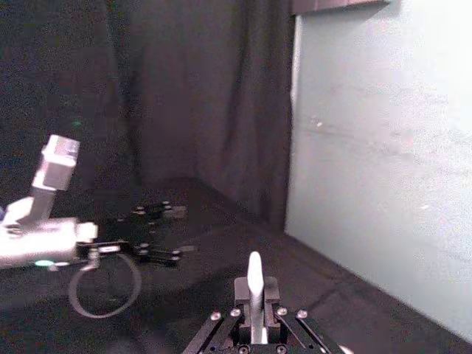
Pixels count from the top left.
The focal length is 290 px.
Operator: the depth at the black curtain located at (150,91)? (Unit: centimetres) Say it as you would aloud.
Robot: Eighty centimetres
